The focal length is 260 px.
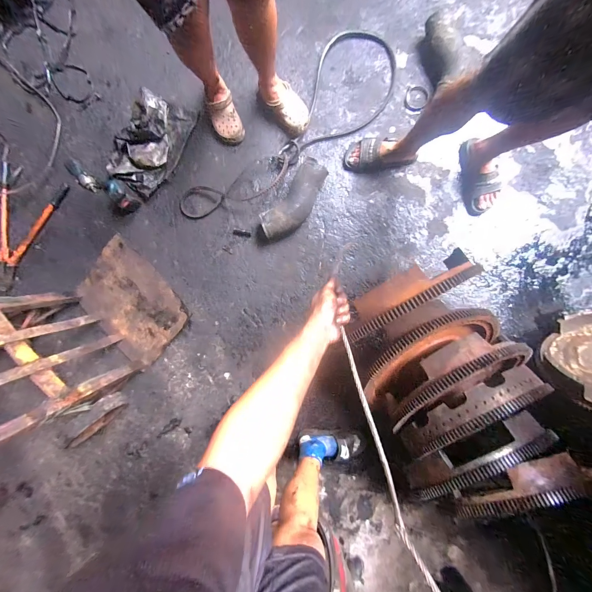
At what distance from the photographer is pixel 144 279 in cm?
123.1

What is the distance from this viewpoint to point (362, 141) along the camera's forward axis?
108.8cm

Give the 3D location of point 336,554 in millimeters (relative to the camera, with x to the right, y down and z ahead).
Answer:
(136, 873, 891)

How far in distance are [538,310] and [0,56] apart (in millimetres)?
2844

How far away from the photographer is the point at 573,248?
41.99 inches

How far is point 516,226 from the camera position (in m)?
1.066

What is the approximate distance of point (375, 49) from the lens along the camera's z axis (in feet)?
3.676

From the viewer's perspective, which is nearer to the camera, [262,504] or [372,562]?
[262,504]

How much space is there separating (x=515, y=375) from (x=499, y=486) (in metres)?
0.314

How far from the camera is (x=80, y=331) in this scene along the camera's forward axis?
139.8 centimetres

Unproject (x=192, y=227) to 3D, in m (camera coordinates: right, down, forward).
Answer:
(-0.486, -0.320, 1.245)

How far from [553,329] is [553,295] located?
141 millimetres

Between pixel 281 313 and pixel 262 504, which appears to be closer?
pixel 262 504

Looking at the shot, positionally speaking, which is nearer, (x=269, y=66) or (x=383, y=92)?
(x=269, y=66)

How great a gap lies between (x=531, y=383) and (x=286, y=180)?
1.101 m

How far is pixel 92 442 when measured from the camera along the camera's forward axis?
4.515 ft

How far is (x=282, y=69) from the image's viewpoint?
1158mm

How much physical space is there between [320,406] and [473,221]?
1.027m

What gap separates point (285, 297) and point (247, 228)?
1.177 feet

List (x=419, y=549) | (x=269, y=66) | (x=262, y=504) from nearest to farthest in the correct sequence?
(x=262, y=504) → (x=269, y=66) → (x=419, y=549)

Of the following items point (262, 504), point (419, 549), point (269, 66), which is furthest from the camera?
point (419, 549)

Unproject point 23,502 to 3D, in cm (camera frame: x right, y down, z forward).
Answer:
(-163.6, 124.2, 158.8)

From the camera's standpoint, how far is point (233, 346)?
1.205 meters
